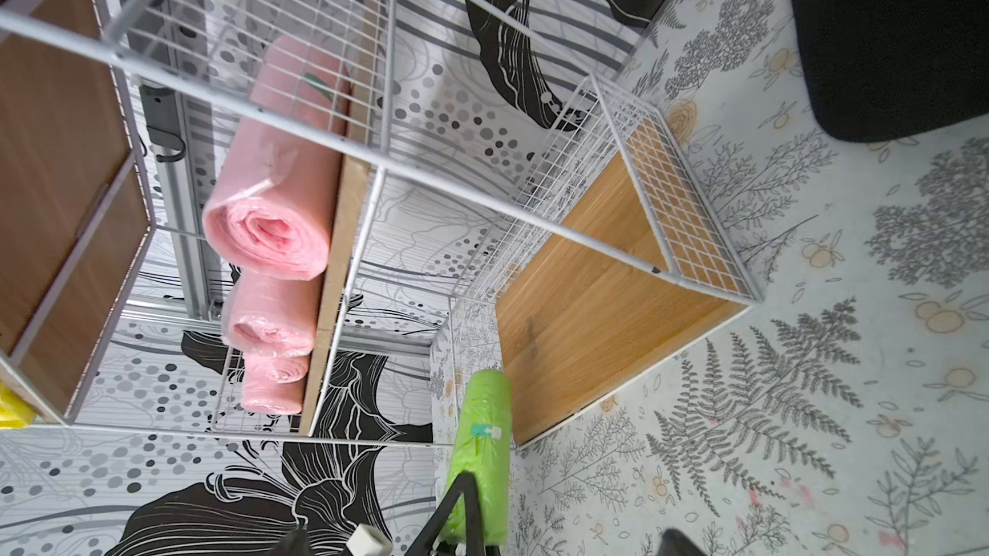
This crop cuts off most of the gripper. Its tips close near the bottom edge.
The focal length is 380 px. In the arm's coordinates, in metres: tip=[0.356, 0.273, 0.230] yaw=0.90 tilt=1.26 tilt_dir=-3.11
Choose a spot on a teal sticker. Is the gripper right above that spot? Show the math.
Teal sticker: pixel (484, 431)
Going straight down, the gripper lands at: (893, 520)
Error right in the picture: about -0.238 m
Error up in the picture: about 0.056 m
Picture right, in the arm's axes = (cos(yaw), sin(yaw)) = (cos(0.90), sin(0.90)) = (0.622, 0.783)
Picture up, in the arm's axes = (-sin(yaw), cos(yaw)) = (-0.783, 0.622)
Move = error right * picture right + error up * picture up = -0.238 * (0.622, 0.783) + 0.056 * (-0.783, 0.622) = (-0.192, -0.152) m
New position = tip + move = (0.356, 0.273) + (-0.192, -0.152) = (0.164, 0.121) m
Distance to move = sqrt((-0.192)^2 + (-0.152)^2) = 0.245 m
Lined up (within 0.02 m)? 0.245 >= 0.02, so no
